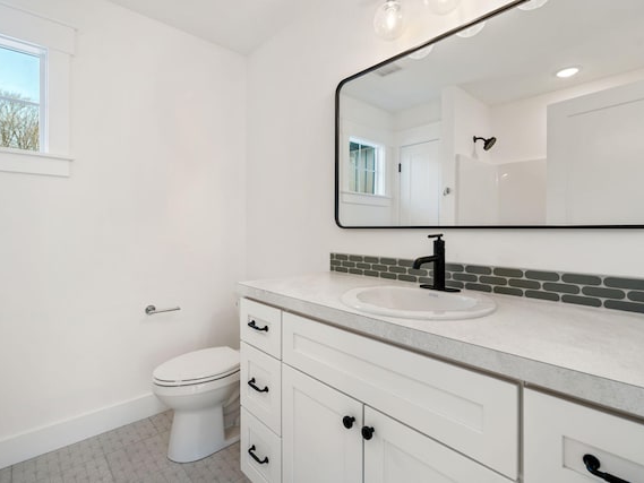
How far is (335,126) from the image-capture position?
1666 mm

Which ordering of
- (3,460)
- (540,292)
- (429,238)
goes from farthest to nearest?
(3,460) → (429,238) → (540,292)

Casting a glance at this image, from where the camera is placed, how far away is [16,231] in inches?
60.6

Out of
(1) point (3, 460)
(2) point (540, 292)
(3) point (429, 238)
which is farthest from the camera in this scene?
(1) point (3, 460)

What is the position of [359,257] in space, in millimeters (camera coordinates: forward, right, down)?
(1567, 182, 77)

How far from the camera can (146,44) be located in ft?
6.25

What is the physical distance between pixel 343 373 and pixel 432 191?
2.64 feet

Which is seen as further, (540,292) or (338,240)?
(338,240)

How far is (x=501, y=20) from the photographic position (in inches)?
42.8

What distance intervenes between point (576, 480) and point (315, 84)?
1.86m

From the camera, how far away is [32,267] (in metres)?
1.58

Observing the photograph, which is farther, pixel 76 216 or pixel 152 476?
pixel 76 216

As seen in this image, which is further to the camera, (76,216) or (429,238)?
(76,216)

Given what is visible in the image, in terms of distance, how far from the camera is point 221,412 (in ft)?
5.43

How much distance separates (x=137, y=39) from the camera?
6.15 feet

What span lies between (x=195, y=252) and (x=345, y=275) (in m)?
1.11

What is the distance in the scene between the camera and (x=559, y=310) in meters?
0.90

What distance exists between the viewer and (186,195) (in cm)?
208

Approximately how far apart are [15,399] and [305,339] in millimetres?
1582

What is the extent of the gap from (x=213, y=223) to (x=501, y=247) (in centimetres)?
177

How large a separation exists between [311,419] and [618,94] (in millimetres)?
1288

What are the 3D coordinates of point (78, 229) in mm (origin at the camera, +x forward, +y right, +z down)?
(1700, -1296, -67)

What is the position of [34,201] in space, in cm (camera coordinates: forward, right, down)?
(158, -142, -20)
